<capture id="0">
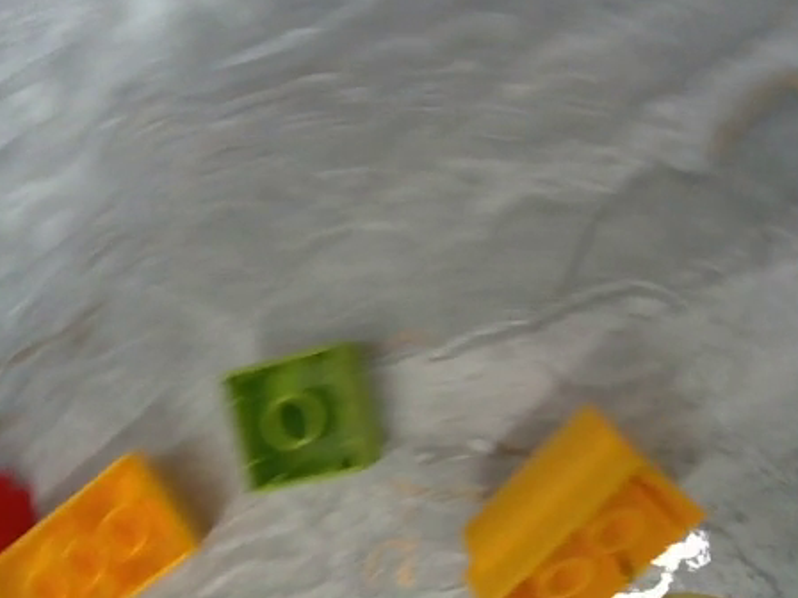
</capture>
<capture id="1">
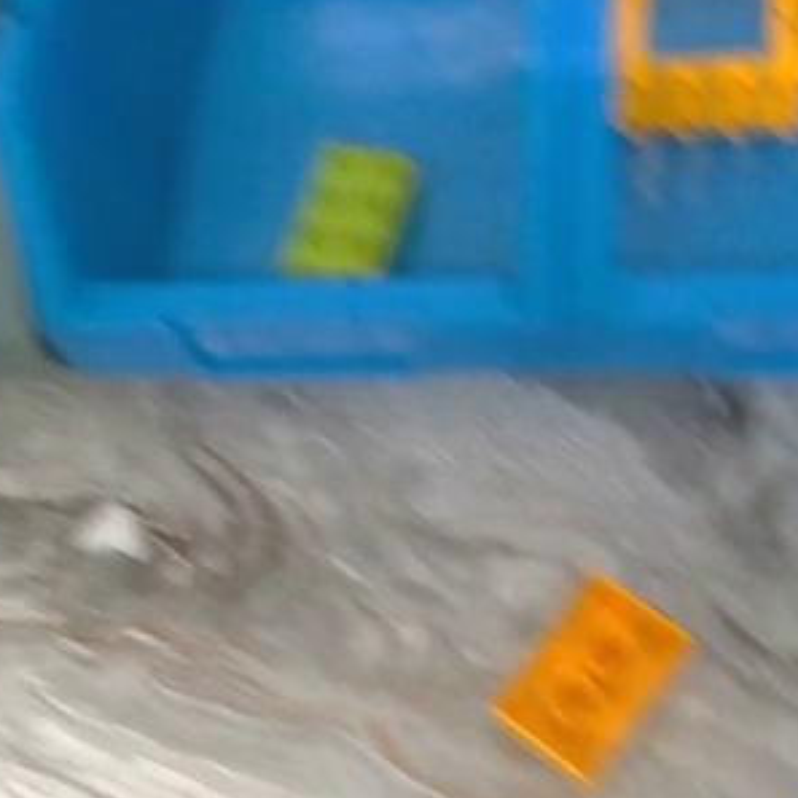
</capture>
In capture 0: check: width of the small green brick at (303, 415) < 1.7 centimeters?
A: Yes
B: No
B
